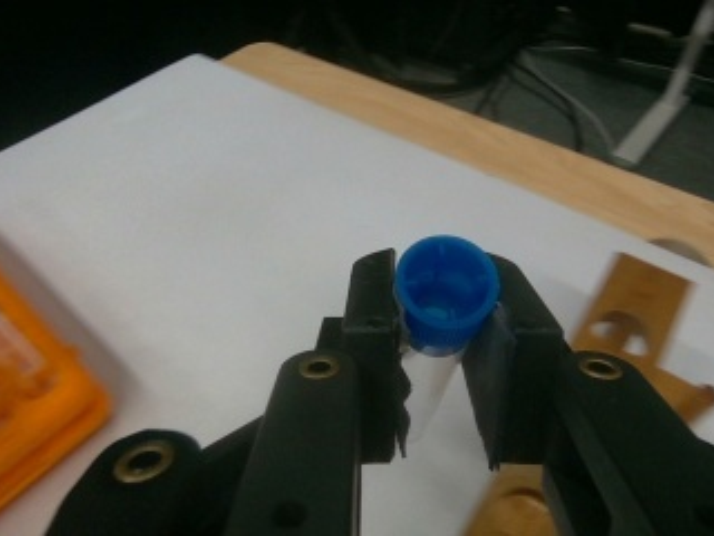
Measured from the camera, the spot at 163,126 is 0.490 meters away.
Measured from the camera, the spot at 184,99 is 0.521 meters away.
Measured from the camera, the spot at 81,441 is 0.281 meters away.
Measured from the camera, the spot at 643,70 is 1.649 meters away.
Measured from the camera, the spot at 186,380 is 0.302 meters away.
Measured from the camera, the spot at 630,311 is 0.204 meters away.
